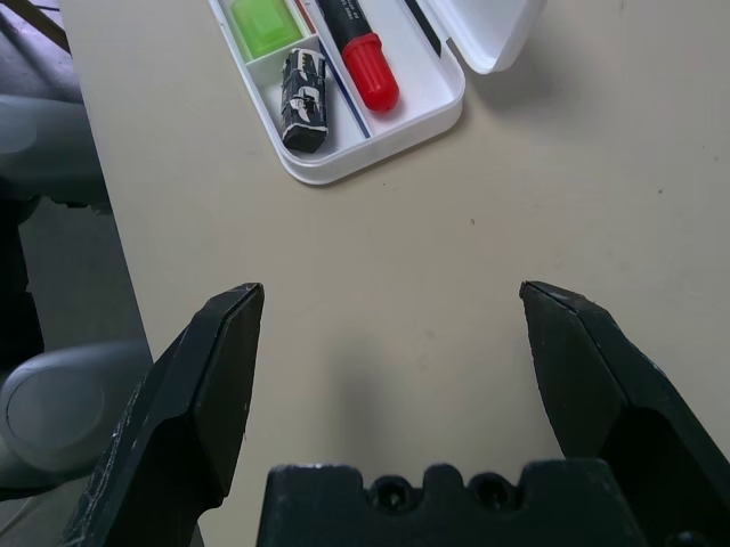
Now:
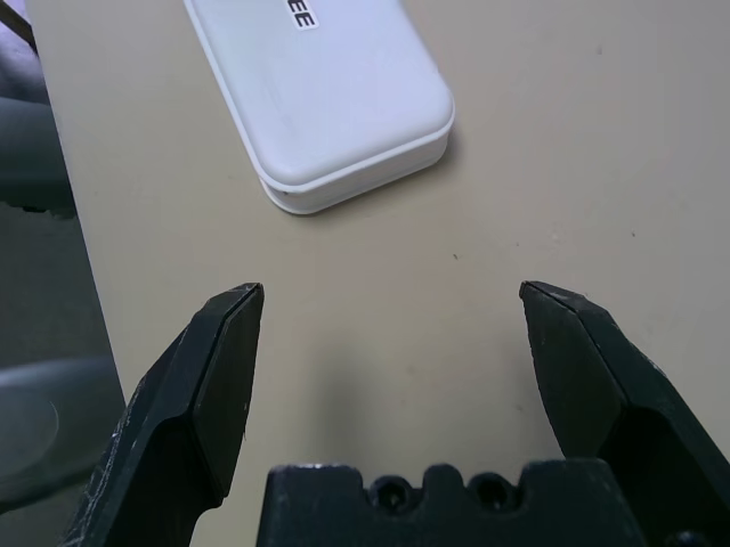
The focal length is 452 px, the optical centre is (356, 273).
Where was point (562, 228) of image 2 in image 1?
[586, 186]
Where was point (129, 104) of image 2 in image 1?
[151, 88]
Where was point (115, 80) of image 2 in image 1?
[138, 67]
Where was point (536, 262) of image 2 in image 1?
[559, 222]
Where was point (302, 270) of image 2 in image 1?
[321, 239]
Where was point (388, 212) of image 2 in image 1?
[405, 179]
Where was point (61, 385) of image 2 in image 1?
[104, 367]
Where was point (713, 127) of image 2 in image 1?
out of view
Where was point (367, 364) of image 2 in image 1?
[388, 328]
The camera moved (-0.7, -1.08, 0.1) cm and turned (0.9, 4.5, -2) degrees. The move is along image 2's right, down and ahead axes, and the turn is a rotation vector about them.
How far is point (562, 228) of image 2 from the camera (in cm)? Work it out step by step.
In image 1: (586, 186)
Lens distortion: small
Without the rotation = (586, 186) rotated by (-0.9, -4.5, 2) degrees = (545, 203)
Disparity in y = 203 - 228 = -25 px
Pixels from centre = 203 - 273 = -70 px
Depth = (focal length * move down - pixels from centre * move ahead) / disparity = (452 * (-1.08) - (-70) * 0.1) / (-25) = (-488.16 - (-7)) / (-25) = -481.16 / (-25) = 19.2 cm
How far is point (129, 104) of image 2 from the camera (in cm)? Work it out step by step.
In image 1: (151, 88)
Lens distortion: small
Without the rotation = (151, 88) rotated by (-0.9, -4.5, 2) degrees = (115, 81)
Disparity in y = 81 - 104 = -23 px
Pixels from centre = 81 - 273 = -192 px
Depth = (focal length * move down - pixels from centre * move ahead) / disparity = (452 * (-1.08) - (-192) * 0.1) / (-23) = (-488.16 - (-19.2)) / (-23) = -468.96 / (-23) = 20.4 cm
